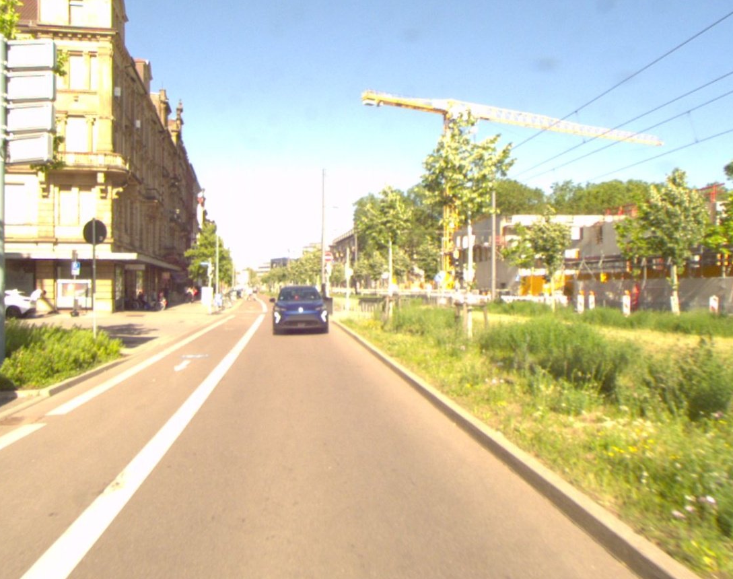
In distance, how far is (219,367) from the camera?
12522 mm

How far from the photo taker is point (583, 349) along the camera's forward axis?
40.1 ft

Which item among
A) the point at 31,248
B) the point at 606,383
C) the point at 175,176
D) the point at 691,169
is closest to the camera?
the point at 606,383

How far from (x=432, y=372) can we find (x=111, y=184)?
29.1 m

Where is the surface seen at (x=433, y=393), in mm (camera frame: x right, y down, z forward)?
(872, 1488, 8903)

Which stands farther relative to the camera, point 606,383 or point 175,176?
point 175,176

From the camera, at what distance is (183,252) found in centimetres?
6784

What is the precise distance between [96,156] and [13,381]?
28126mm

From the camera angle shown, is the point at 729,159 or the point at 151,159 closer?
the point at 729,159

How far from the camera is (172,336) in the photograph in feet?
65.3

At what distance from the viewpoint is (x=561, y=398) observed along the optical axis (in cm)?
858

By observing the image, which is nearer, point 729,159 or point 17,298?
point 17,298

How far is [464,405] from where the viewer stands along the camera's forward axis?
8.03m

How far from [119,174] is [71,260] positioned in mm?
5675

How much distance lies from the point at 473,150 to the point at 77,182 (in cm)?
2790

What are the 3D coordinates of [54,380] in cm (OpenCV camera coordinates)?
(-548, 159, 1007)

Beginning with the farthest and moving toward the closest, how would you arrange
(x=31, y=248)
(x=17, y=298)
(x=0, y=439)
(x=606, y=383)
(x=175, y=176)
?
(x=175, y=176), (x=31, y=248), (x=17, y=298), (x=606, y=383), (x=0, y=439)

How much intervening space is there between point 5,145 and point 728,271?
40031 mm

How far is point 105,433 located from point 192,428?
1.03 metres

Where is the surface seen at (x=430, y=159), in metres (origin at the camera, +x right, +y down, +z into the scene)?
(1.32, -2.92, 14.11)

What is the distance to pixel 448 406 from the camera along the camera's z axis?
795cm

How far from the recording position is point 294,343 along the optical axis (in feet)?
56.8

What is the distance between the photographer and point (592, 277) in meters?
48.4
